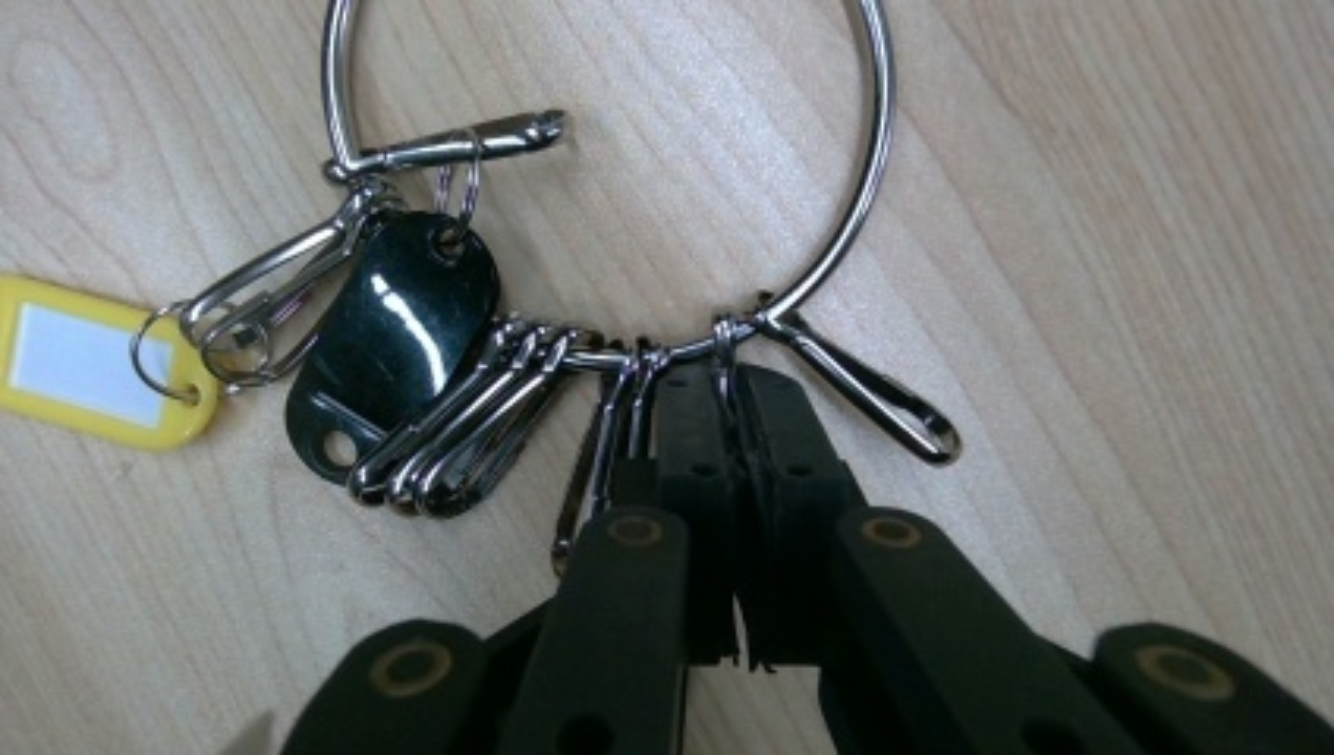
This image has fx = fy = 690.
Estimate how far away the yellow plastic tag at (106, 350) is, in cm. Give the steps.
True span ~ 2.2 cm
Opposite edges: (84, 433), (120, 303)
Apparent span = sqrt((120 - 84)**2 + (433 - 303)**2) = 135 px
Distance = focal length * true span / apparent span = 690 * 2.2 / 135 = 11.2 cm
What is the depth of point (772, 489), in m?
0.078
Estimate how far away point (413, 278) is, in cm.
10.0
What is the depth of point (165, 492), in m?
0.111
